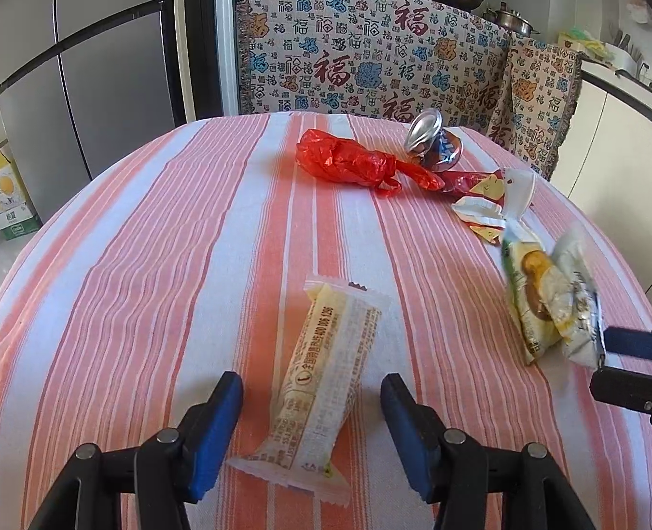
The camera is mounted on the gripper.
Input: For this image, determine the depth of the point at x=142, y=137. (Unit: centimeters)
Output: Approx. 81.1cm
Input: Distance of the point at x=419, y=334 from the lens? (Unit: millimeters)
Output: Approx. 139mm
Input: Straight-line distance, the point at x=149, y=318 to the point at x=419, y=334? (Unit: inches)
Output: Approx. 5.4in
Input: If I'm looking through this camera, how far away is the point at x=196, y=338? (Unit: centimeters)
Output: Approx. 12.8cm
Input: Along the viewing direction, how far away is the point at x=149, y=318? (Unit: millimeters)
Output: Approx. 132mm
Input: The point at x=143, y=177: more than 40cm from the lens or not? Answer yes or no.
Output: No
